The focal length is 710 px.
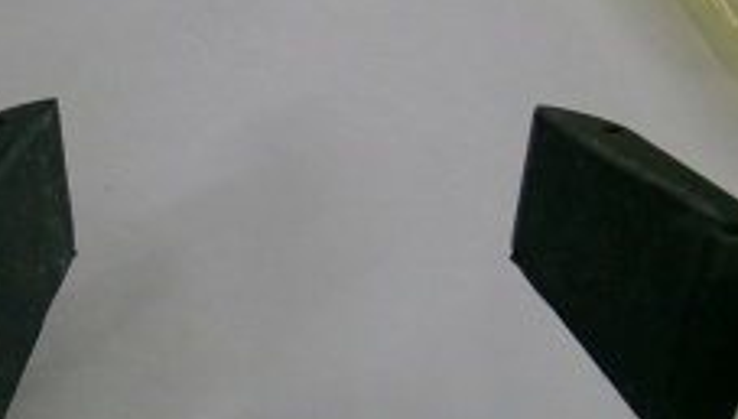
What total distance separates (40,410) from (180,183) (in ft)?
0.18

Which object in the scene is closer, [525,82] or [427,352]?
[427,352]

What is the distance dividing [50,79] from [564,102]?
151 millimetres

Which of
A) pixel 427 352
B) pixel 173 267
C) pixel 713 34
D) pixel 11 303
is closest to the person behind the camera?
pixel 11 303

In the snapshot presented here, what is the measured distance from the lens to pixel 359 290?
0.529 ft

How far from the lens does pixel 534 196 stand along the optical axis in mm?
109

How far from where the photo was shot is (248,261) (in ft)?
0.49

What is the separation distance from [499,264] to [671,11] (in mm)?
149

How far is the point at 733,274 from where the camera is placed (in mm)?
79

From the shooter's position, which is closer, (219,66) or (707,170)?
(219,66)

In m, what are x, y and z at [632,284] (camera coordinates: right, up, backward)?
(0.030, -0.009, -0.089)

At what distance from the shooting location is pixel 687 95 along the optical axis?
10.17 inches

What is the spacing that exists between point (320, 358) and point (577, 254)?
67 millimetres

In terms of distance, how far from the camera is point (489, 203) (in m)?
0.19

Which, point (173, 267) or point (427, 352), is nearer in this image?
point (173, 267)

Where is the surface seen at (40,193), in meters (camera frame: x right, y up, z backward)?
(-0.043, 0.002, -0.086)

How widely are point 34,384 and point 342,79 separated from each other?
108 mm

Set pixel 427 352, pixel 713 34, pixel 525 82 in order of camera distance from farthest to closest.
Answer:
pixel 713 34, pixel 525 82, pixel 427 352

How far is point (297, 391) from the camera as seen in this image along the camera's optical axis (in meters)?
0.14

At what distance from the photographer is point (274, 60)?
7.01 inches

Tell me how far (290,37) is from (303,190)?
4.5cm

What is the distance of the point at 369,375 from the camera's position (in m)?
0.15

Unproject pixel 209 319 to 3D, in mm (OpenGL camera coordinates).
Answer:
(-32, -22, -140)
